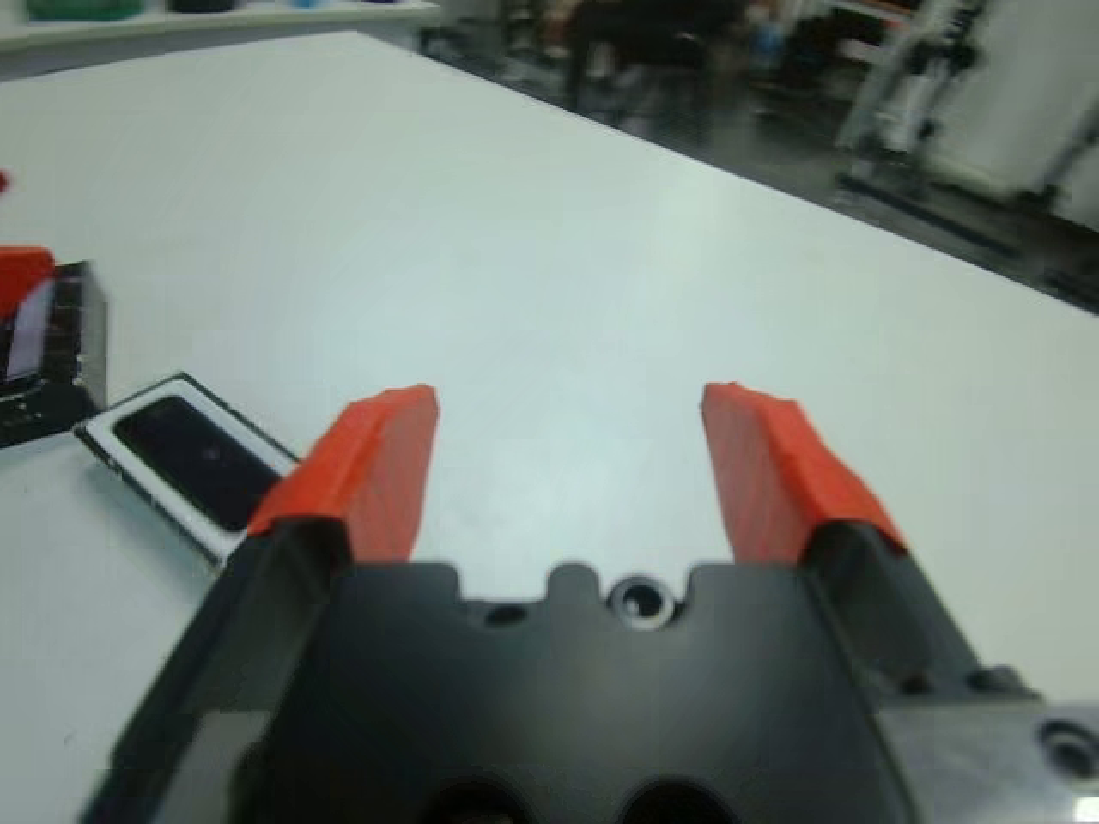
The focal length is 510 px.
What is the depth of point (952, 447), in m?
0.289
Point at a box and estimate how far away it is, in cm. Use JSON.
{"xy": [117, 440], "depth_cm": 20.2}
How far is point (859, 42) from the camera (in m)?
2.508
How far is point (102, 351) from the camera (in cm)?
25.3
